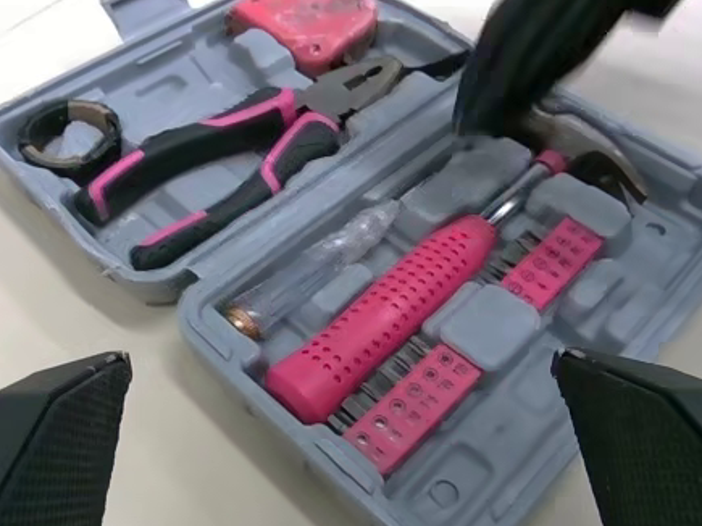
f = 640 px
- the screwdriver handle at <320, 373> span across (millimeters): 19
